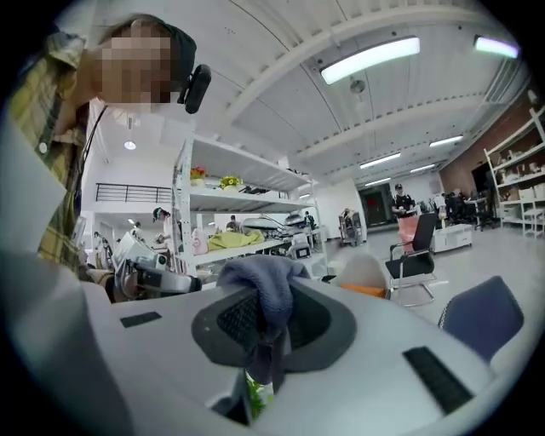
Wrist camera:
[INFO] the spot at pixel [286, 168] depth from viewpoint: 267 cm
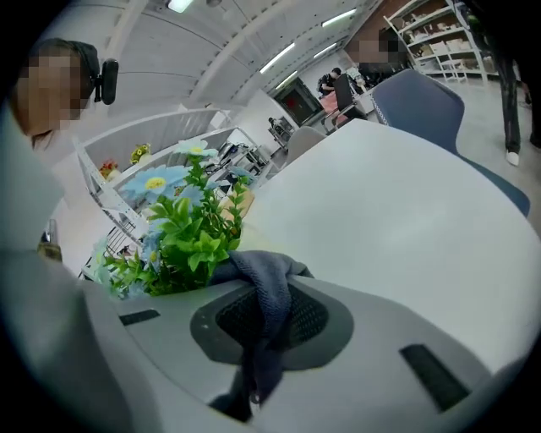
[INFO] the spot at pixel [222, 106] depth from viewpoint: 324 cm
